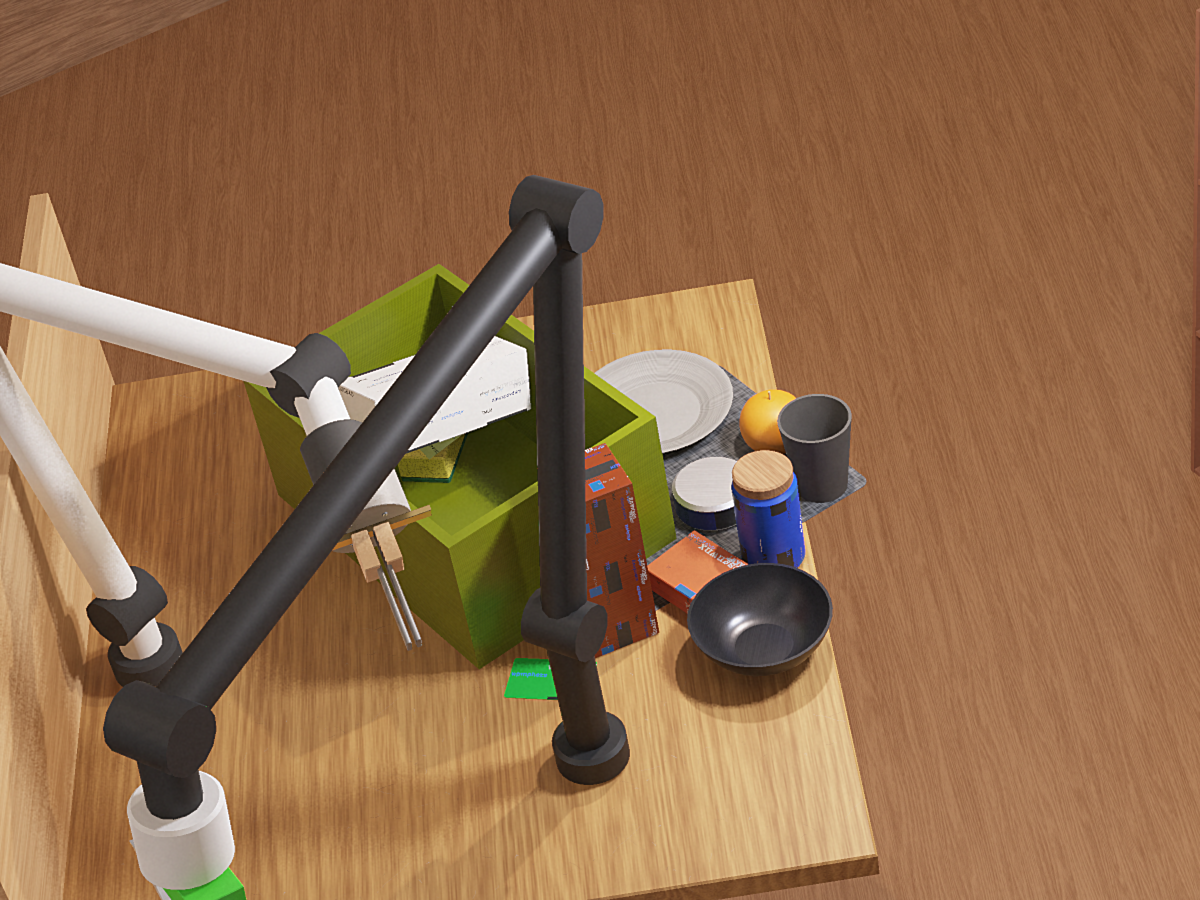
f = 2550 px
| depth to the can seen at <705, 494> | 267 cm |
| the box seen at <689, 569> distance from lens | 259 cm |
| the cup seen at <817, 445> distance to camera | 261 cm |
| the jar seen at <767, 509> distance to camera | 254 cm |
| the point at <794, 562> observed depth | 260 cm |
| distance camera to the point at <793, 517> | 256 cm |
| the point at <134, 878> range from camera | 243 cm |
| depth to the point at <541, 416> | 222 cm |
